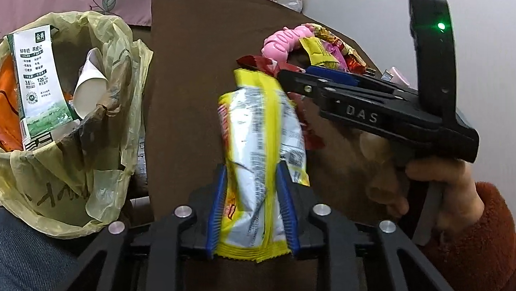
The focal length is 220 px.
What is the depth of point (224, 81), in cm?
20.1
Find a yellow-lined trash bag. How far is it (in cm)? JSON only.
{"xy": [85, 199], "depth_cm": 15.4}
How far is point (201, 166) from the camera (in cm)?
14.0
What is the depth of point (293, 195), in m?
0.088
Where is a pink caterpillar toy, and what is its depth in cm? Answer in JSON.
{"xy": [277, 48], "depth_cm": 24.5}
